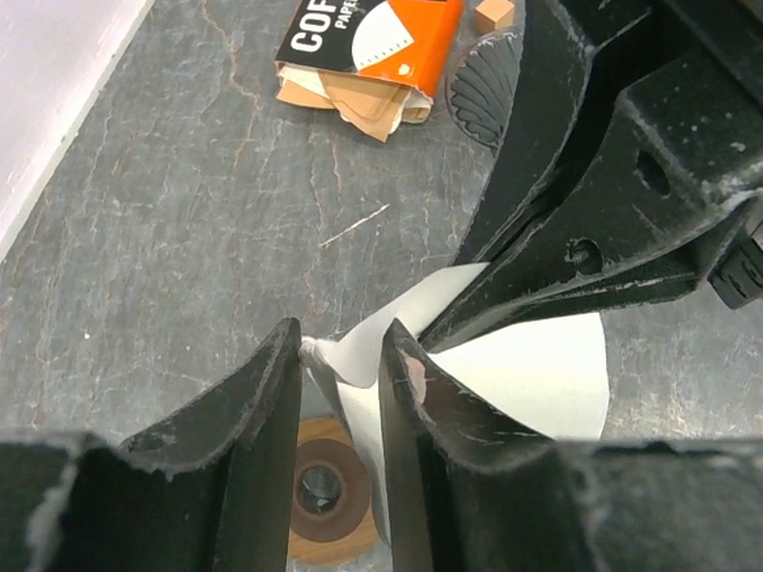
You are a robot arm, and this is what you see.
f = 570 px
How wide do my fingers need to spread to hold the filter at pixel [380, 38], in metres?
Probably around 0.048m.
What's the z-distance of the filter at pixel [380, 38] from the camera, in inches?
It's 18.8in away.
